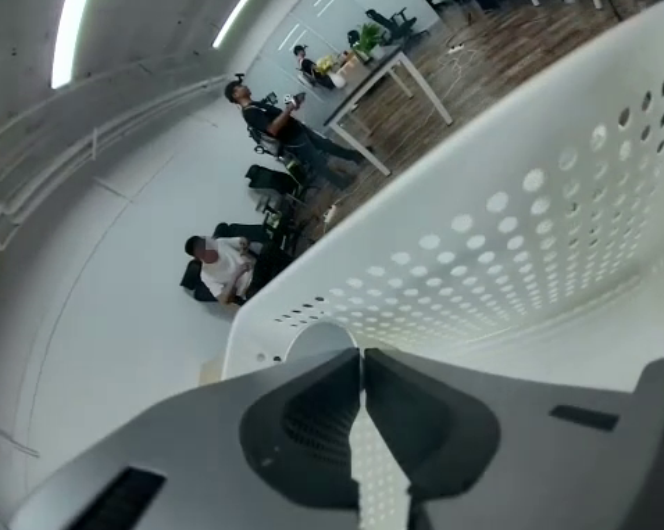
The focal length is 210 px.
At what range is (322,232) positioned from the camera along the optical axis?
8.282ft

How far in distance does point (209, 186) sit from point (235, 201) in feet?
1.441

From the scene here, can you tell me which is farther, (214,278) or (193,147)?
(193,147)

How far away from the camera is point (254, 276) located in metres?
1.957

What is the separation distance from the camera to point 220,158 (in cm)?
302.1

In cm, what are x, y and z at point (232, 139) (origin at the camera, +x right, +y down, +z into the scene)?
(-192.0, -230.9, 339.2)

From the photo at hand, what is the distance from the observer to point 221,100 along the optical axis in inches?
143.13

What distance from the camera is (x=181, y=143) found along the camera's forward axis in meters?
2.614

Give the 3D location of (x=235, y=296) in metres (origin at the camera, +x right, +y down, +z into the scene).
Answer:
(-0.924, 0.306, 1.947)

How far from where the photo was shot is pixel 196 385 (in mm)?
1663

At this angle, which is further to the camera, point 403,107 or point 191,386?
point 403,107

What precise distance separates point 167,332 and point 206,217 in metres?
1.472

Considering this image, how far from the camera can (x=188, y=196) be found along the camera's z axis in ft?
7.962

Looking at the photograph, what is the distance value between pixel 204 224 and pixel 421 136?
2655 millimetres

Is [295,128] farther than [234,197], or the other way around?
[234,197]

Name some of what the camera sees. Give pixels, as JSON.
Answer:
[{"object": "cup", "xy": [317, 342]}]

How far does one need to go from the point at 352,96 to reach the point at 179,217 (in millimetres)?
2331

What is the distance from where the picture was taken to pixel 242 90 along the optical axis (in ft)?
5.048
